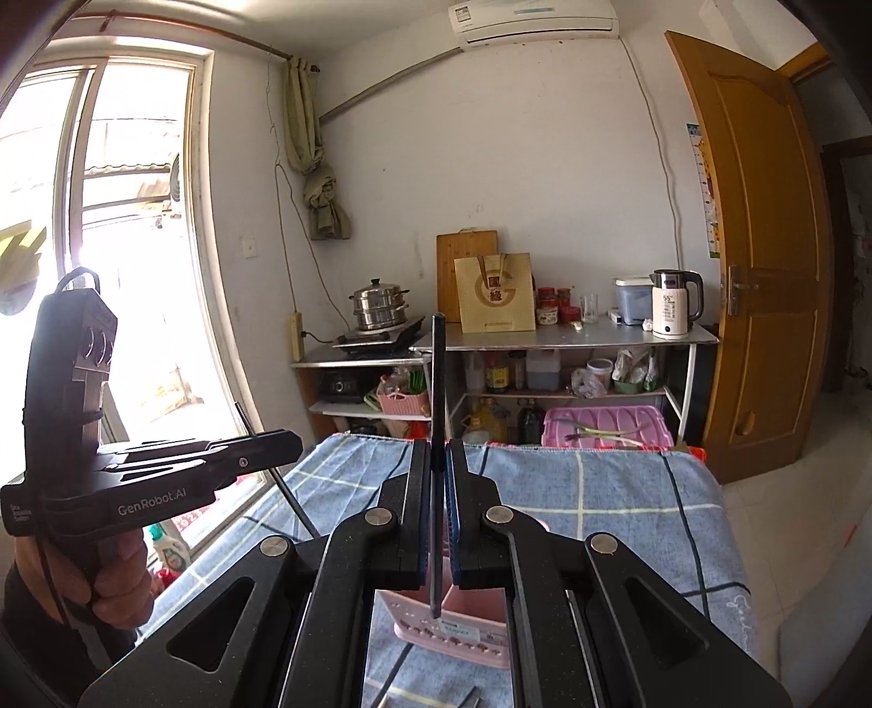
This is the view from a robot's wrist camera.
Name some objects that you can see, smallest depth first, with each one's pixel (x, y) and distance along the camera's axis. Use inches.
- pink plastic basket: [471, 626]; 8.4 in
- electric kettle: [671, 319]; 37.2 in
- pink plastic crate: [648, 423]; 46.3 in
- brown paper bag: [495, 292]; 52.3 in
- green curtain: [304, 148]; 53.6 in
- pink plastic basket: [395, 403]; 56.2 in
- wooden cutting board: [451, 246]; 61.7 in

